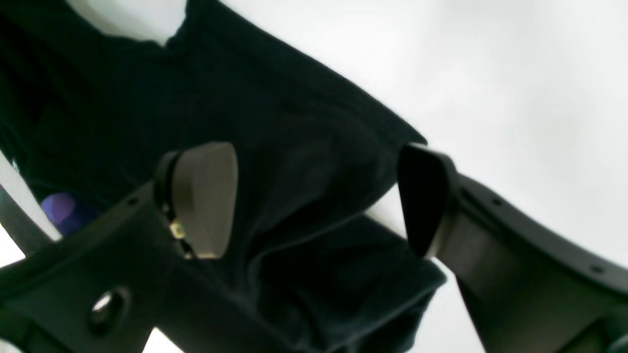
Input: Depth reading at point (284, 67)?
A: 48.5 cm
B: 19.1 cm
C: 30.4 cm
Output: B
